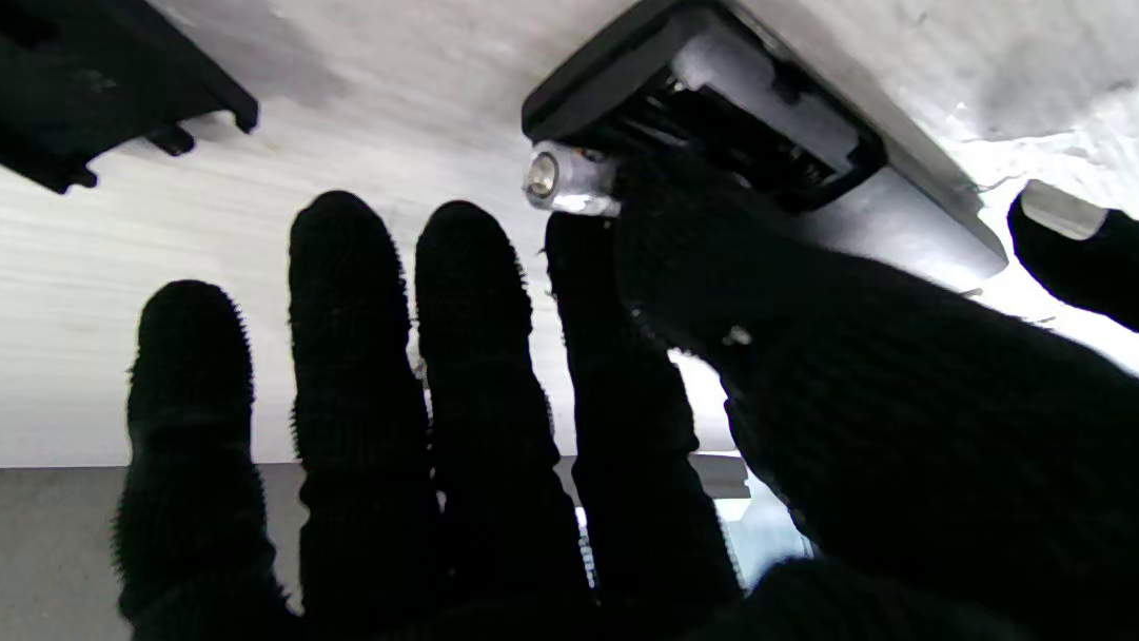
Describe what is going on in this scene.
A hand in a black knitted glove holds a small silvery battery next to a dark device with an open compartment. A separate black piece with small tabs lies on the pale surface at the upper left, and part of another black-gloved finger or thumb shows at the right.
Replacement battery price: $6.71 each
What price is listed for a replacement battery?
$6.71 each
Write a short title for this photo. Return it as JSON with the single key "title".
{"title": "Black-Gloved Hand Holding a Small Battery Beside an Open Device"}
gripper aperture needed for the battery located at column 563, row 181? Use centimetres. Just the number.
1.4
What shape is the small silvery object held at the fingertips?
It is a small cylinder with a round end.
